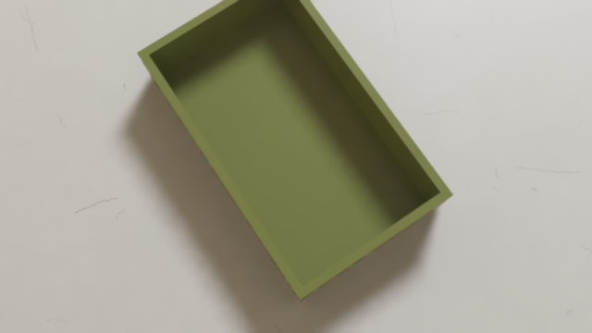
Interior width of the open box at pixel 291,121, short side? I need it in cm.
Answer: 8
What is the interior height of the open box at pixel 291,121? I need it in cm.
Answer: 3
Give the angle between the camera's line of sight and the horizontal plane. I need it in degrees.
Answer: 77
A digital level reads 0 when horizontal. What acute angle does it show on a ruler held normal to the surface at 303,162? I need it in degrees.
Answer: 90
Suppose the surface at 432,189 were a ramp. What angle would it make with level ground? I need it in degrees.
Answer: 89
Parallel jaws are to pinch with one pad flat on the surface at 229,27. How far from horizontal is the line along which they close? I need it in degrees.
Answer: 1
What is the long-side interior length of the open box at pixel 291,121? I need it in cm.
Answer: 13
